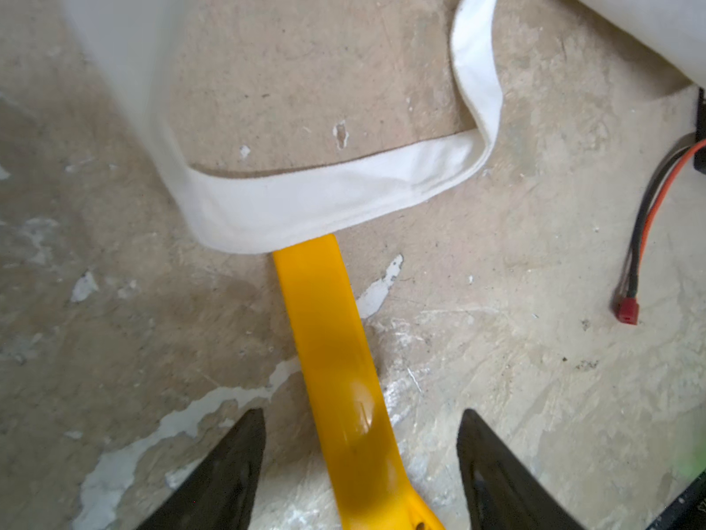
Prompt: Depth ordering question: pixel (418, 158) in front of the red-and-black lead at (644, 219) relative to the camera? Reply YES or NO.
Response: YES

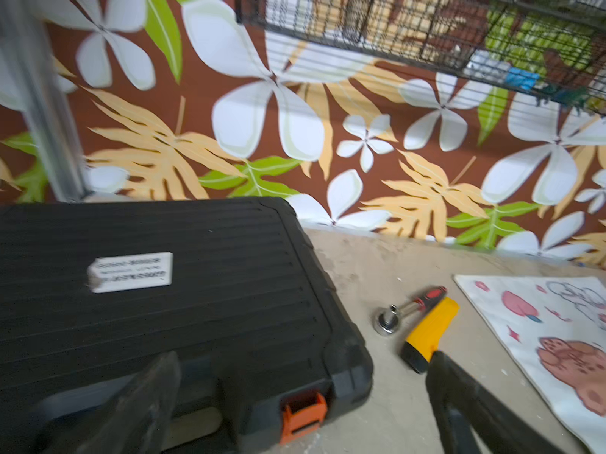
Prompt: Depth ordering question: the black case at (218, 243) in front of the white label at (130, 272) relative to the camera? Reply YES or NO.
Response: NO

